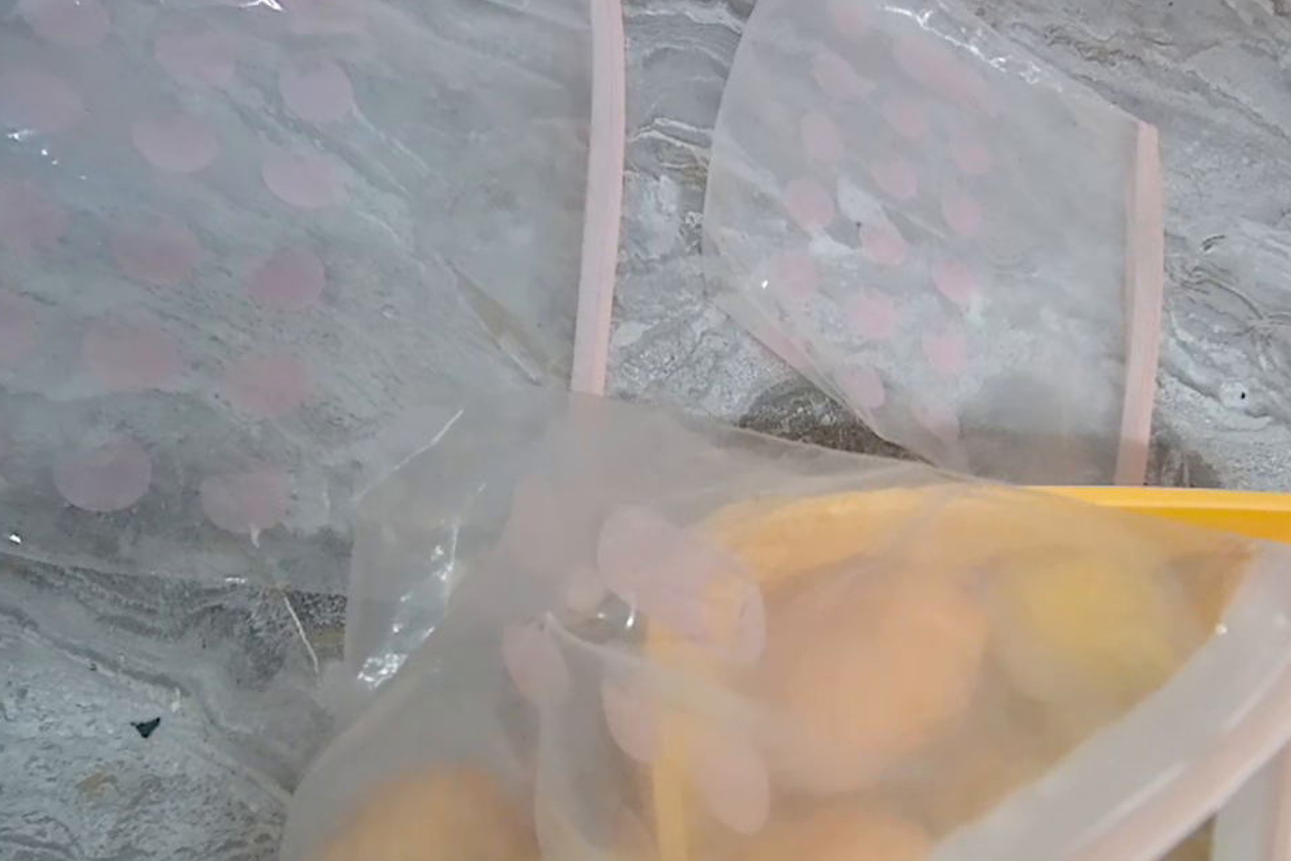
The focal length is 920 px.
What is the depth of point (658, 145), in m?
0.387
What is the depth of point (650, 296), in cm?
36.6
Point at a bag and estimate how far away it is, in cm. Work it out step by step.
Position in the image: (929, 190)
Endpoints: (725, 93), (1155, 370)
Size in the image = sqrt((1155 - 725)^2 + (370 - 93)^2) = 511 px
Actual size ≈ 24.5 cm
Depth = focal length * actual size / size in the image = 920 * 24.5 / 511 = 44.1 cm
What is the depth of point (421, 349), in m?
0.325
